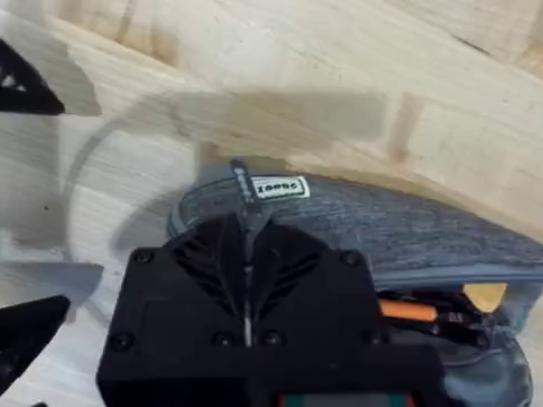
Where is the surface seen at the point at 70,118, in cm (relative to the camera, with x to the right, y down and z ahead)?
(-12.5, -5.3, 24.8)

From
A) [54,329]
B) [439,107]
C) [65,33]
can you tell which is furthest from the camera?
[439,107]

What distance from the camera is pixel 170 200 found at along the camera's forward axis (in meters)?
0.266

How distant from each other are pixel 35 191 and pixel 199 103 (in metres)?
0.118

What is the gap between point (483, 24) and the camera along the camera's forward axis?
281 millimetres

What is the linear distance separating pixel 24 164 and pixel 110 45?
0.299ft

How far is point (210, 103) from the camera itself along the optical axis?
0.854 ft

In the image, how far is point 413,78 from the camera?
27.9 centimetres

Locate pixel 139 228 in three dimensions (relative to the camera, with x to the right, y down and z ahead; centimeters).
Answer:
(-8.6, 1.7, 26.5)

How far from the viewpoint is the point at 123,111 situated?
25.2 cm

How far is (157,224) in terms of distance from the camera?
267 mm

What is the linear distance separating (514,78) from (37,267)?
1.118 feet

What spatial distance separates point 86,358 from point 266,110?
0.676ft

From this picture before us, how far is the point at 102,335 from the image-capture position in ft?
0.895

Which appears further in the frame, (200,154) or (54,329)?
(200,154)

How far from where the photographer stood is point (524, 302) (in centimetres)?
28.0

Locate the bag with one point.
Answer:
(385, 233)

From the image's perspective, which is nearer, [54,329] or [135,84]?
[54,329]
